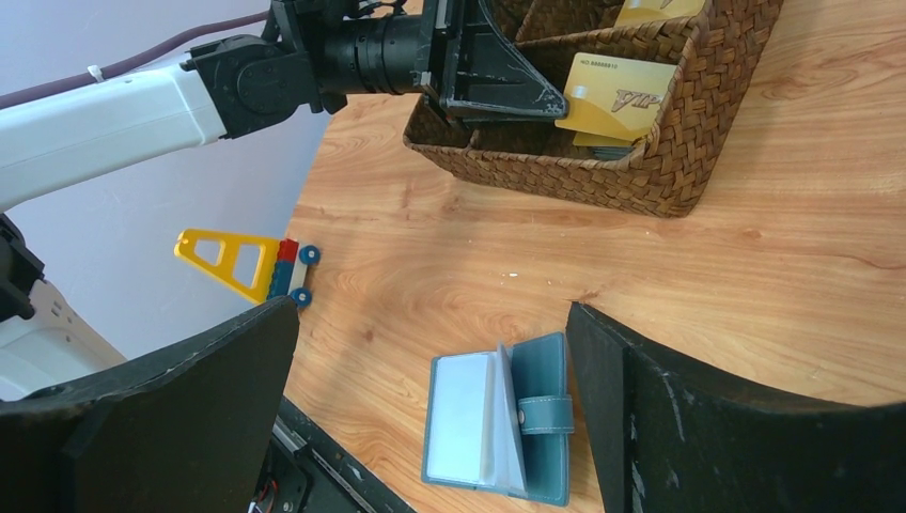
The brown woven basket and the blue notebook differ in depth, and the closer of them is the brown woven basket.
